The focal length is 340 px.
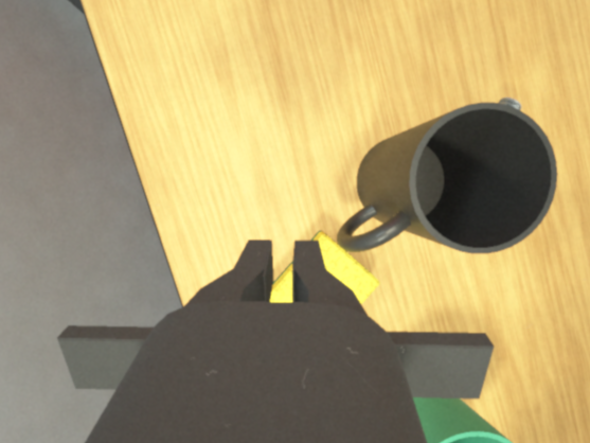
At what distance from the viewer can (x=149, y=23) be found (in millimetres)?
257

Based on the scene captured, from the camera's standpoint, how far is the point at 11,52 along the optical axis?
0.668m

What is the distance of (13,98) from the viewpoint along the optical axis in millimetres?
638

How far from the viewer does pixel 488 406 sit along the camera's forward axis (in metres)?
0.304

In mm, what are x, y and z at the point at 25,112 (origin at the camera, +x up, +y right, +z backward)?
(212, -524, -661)

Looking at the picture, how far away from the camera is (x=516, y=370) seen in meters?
0.302

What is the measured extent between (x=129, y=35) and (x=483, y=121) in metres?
0.253

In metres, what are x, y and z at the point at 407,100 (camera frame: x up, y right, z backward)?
(0.097, 0.089, -0.272)

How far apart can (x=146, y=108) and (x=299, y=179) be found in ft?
0.427

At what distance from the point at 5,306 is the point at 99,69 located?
83.4 centimetres

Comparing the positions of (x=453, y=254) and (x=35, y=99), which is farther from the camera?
(x=35, y=99)

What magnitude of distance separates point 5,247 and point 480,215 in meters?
0.645

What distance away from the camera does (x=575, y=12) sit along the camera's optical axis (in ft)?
0.890

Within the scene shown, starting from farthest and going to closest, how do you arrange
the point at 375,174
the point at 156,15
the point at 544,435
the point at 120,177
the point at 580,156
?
1. the point at 120,177
2. the point at 544,435
3. the point at 580,156
4. the point at 156,15
5. the point at 375,174

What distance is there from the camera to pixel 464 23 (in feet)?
0.879

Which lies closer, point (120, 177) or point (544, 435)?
point (544, 435)

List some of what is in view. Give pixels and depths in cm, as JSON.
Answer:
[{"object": "mug", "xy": [458, 183], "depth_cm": 25.5}]

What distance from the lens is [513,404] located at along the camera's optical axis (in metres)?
0.305
